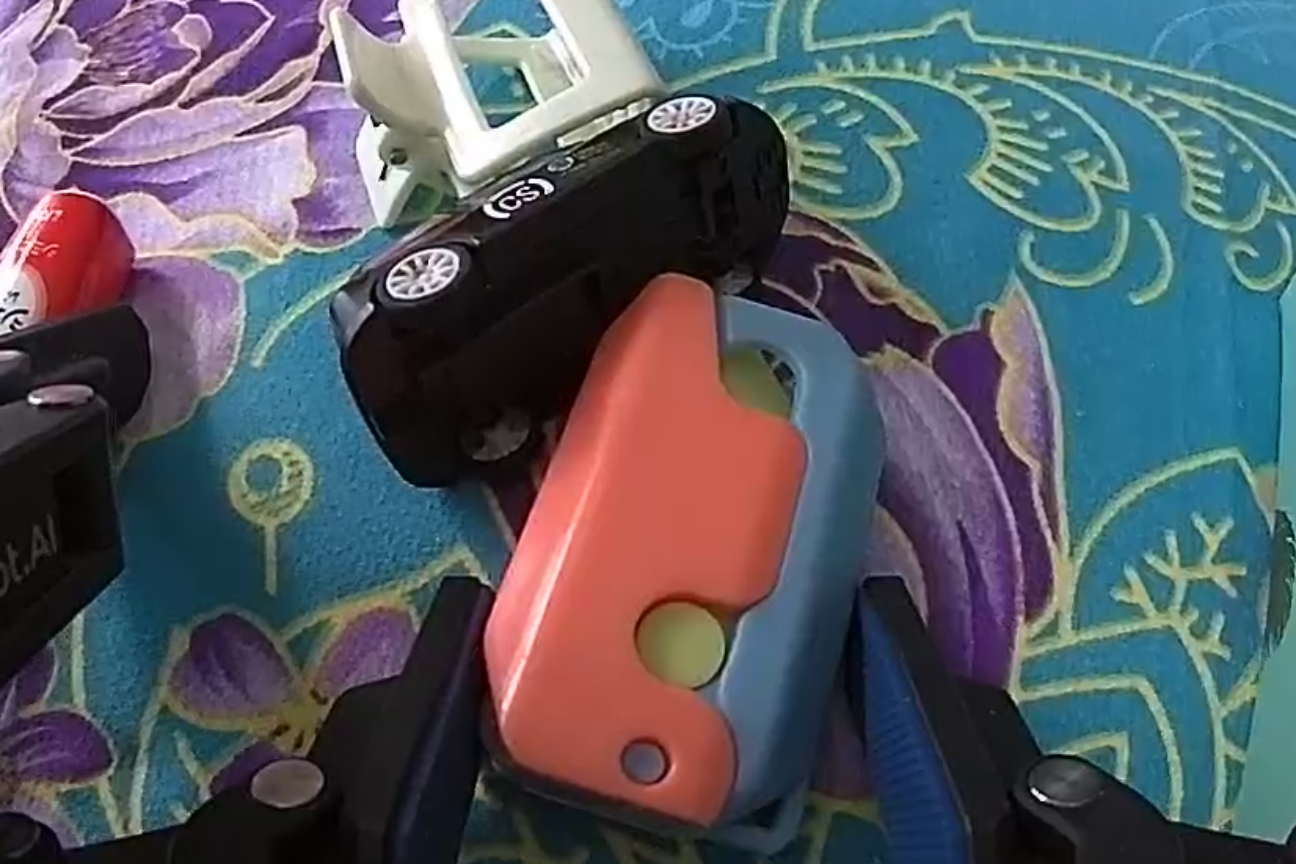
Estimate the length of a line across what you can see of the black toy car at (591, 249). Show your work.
True span ≈ 7.3 cm
Edges: (367, 427), (766, 112)
Span in the image = sqrt((766 - 367)^2 + (427 - 112)^2) = 508 px
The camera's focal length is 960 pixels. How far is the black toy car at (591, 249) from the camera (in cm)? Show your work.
Depth = focal length * true span / span in the image = 960 * 7.3 / 508 = 13.8 cm
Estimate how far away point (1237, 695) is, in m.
0.115
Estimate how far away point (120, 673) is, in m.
0.113
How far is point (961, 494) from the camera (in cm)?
13.5
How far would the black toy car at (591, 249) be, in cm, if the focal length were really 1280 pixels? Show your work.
Depth = focal length * true span / span in the image = 1280 * 7.3 / 508 = 18.4 cm
